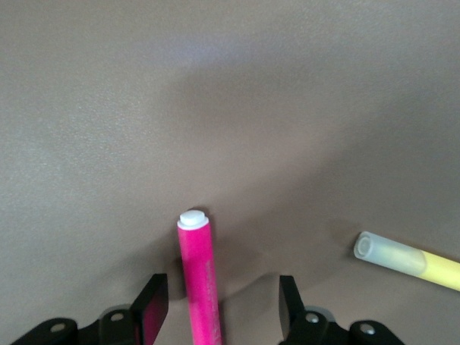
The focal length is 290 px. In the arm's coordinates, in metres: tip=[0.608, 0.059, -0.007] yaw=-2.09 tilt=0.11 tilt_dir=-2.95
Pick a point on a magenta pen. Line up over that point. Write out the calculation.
Magenta pen: pixel (199, 287)
Where the gripper would land: (225, 289)
Gap right in the picture ≈ -0.013 m
Gap up in the picture ≈ 0.011 m
Picture right, in the arm's axes = (cos(yaw), sin(yaw)) = (cos(-2.09), sin(-2.09)) = (-0.496, -0.868)
Picture up, in the arm's axes = (-sin(yaw), cos(yaw)) = (0.868, -0.496)
Move = gap right * picture right + gap up * picture up = -0.013 * (-0.496, -0.868) + 0.011 * (0.868, -0.496) = (0.016, 0.006) m
New position = tip + move = (0.608, 0.059) + (0.016, 0.006) = (0.624, 0.065) m
Length of the move = sqrt(0.016^2 + 0.006^2) = 0.017 m
Lined up to begin with (within 0.02 m)? 0.017 < 0.02, so yes
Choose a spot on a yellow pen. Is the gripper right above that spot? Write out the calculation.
Yellow pen: pixel (425, 266)
Where the gripper would land: (225, 289)
Gap right in the picture ≈ 0.112 m
Gap up in the picture ≈ 0.011 m
Picture right, in the arm's axes = (cos(yaw), sin(yaw)) = (cos(-2.09), sin(-2.09)) = (-0.496, -0.868)
Picture up, in the arm's axes = (-sin(yaw), cos(yaw)) = (0.868, -0.496)
Move = gap right * picture right + gap up * picture up = 0.112 * (-0.496, -0.868) + 0.011 * (0.868, -0.496) = (-0.046, -0.103) m
New position = tip + move = (0.608, 0.059) + (-0.046, -0.103) = (0.562, -0.044) m
Length of the move = sqrt((-0.046)^2 + (-0.103)^2) = 0.113 m
Lined up (within 0.02 m)? 0.113 >= 0.02, so no
